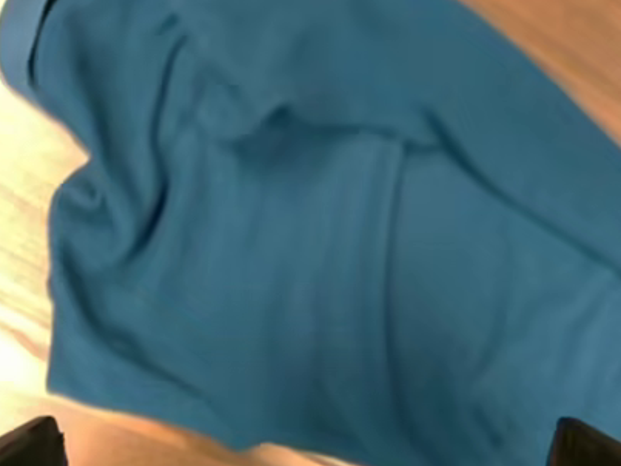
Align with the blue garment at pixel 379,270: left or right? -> right
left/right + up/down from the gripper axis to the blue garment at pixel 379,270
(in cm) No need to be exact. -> 6 cm right, then 11 cm down
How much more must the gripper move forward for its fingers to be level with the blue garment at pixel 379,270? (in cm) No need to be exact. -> 29 cm
